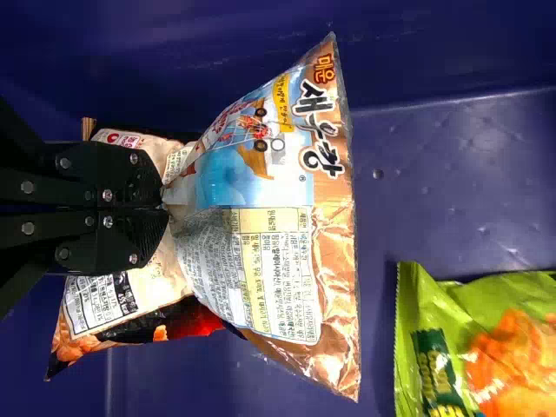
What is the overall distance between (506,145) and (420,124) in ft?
0.20

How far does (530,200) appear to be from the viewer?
0.24 metres

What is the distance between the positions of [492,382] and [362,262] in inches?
3.99

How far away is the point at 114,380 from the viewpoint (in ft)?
0.86

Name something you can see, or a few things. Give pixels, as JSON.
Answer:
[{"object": "coppery snack bag", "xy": [269, 222]}]

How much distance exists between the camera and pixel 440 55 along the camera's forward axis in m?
0.22

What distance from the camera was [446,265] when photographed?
0.782 ft

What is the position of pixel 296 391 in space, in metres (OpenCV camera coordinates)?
(0.010, 0.131, 0.240)

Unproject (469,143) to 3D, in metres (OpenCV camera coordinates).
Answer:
(0.137, -0.046, 0.249)

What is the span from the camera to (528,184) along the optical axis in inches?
9.40

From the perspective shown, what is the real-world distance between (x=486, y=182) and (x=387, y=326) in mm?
125

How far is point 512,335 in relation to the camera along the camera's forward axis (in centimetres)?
19.5

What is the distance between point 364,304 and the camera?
0.24m

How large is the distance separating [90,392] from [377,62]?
308 millimetres

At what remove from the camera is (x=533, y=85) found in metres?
0.25
